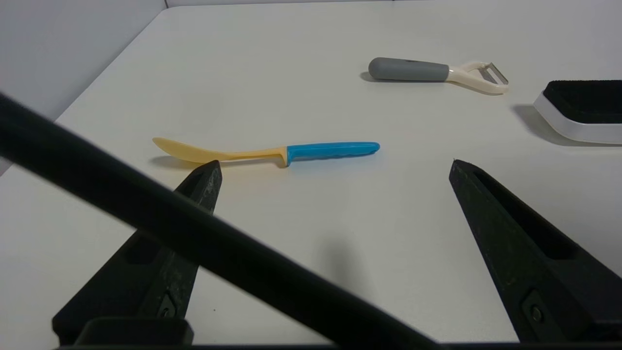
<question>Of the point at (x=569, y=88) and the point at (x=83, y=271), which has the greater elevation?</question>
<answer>the point at (x=569, y=88)</answer>
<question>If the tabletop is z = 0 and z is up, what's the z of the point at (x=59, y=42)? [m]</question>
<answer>0.049m</answer>
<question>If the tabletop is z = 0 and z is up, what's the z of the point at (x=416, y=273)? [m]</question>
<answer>0.000m</answer>
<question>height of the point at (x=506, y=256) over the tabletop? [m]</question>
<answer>0.094m</answer>
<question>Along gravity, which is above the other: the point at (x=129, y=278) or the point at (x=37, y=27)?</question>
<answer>the point at (x=129, y=278)</answer>
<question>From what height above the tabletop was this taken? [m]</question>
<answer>0.174m</answer>
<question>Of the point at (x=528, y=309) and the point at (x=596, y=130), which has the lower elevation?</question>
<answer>the point at (x=596, y=130)</answer>
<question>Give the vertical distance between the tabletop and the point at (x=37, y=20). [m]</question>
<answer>0.074m</answer>
